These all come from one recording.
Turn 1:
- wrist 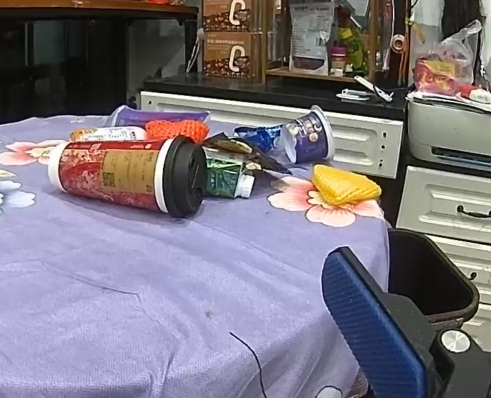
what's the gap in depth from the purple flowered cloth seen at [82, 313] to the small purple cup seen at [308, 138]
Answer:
0.350 m behind.
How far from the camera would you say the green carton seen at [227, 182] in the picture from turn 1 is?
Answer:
Its depth is about 0.507 m.
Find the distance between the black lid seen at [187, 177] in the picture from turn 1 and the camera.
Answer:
Looks like 0.428 m.
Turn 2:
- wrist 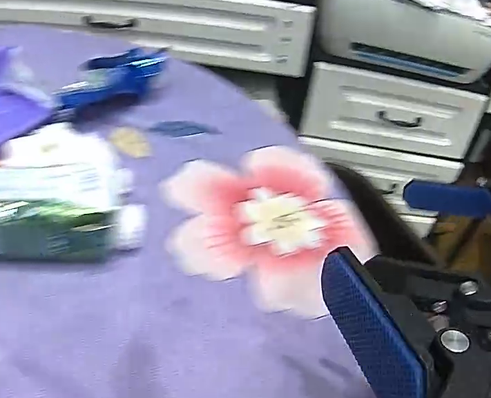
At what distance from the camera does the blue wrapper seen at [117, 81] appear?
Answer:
Maybe 0.337 m.
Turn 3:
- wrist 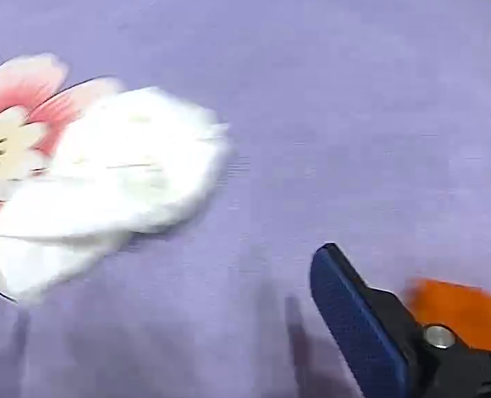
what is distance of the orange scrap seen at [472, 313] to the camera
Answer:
That's 0.133 m.
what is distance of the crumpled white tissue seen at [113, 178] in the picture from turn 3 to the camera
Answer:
Estimated at 0.150 m.
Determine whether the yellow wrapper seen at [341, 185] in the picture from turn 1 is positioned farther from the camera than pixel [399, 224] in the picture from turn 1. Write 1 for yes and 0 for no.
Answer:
0
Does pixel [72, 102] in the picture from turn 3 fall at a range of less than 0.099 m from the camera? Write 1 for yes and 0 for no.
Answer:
0
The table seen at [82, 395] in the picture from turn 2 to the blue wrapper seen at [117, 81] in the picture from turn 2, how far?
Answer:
I get 0.255 m.
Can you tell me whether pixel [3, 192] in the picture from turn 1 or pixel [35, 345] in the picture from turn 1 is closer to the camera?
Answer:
Pixel [35, 345] in the picture from turn 1 is closest.
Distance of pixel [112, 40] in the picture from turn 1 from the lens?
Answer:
Roughly 1.638 m from the viewpoint.
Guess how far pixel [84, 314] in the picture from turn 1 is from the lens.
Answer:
Around 0.289 m.
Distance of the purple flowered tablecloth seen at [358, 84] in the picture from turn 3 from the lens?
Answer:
I'd estimate 0.206 m.
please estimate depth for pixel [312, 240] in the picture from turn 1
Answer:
0.433 m.
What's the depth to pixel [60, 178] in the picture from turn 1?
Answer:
That's 0.464 m.
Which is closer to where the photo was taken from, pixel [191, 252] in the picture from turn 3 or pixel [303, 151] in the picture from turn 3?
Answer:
Pixel [191, 252] in the picture from turn 3, by the look of it.
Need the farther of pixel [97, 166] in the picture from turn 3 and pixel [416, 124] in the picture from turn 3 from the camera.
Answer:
Pixel [416, 124] in the picture from turn 3 lies farther out.
